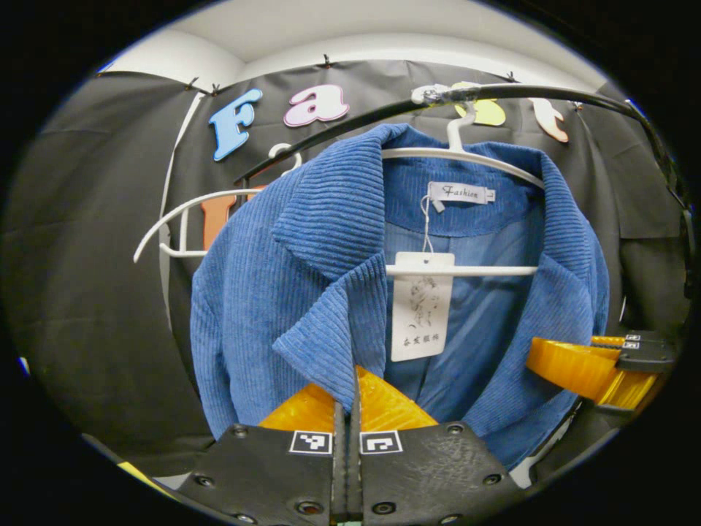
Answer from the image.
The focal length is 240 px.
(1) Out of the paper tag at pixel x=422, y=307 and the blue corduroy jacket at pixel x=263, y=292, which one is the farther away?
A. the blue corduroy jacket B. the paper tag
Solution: B.
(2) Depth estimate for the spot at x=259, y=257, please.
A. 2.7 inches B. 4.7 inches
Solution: B.
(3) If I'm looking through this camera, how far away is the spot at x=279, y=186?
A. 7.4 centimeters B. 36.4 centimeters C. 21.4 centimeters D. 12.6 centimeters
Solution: D.
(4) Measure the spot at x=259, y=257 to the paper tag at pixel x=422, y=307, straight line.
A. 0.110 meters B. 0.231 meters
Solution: A.
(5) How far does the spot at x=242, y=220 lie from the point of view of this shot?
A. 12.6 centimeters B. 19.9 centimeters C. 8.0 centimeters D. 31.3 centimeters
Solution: A.
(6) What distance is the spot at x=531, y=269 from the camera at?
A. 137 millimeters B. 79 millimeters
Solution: A.
